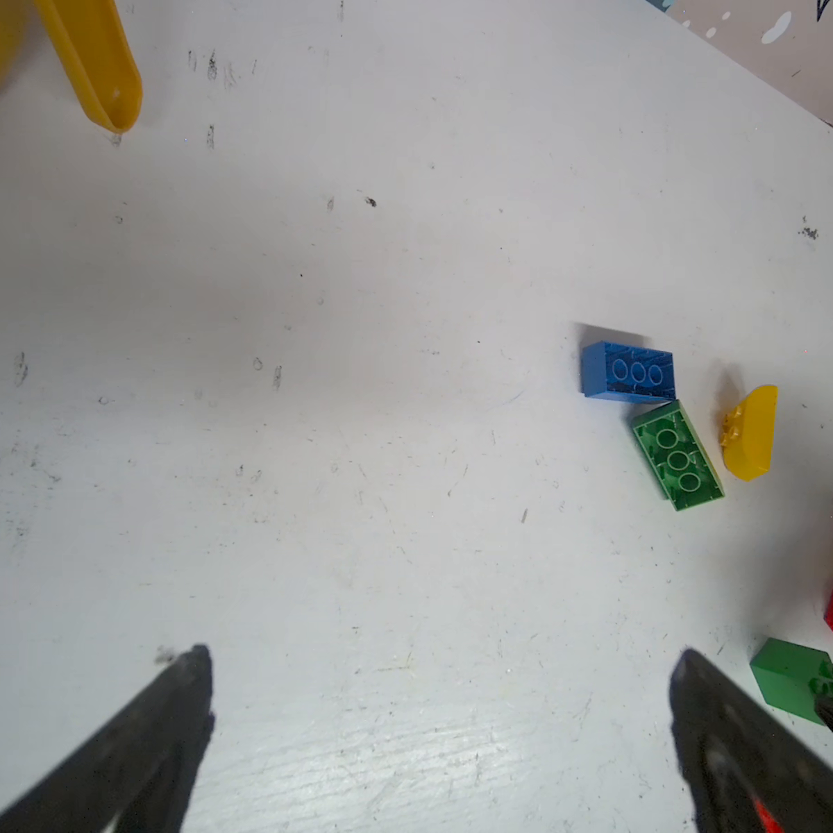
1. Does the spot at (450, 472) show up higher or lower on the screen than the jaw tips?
In the shot, the spot at (450, 472) appears higher than the jaw tips.
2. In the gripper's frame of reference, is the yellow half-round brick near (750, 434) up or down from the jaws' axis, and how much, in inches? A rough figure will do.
It's 3 inches down.
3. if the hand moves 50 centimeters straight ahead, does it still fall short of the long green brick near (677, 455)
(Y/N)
N
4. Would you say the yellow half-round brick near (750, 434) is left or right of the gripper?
The answer is right.
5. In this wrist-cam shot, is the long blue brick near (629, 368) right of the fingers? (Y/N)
Y
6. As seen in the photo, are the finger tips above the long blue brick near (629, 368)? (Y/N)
N.
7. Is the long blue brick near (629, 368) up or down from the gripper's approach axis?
To aim directly at the long blue brick near (629, 368), the end effector must shift, in its own frame, down.
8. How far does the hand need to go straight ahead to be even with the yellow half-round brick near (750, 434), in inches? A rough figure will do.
Around 9 inches forward.
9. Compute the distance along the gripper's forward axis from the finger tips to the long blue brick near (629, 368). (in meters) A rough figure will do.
Around 0.22 meters forward.
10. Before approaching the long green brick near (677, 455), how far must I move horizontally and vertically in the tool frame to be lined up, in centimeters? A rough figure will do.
It's 16 centimeters to the right and 8 centimeters down.
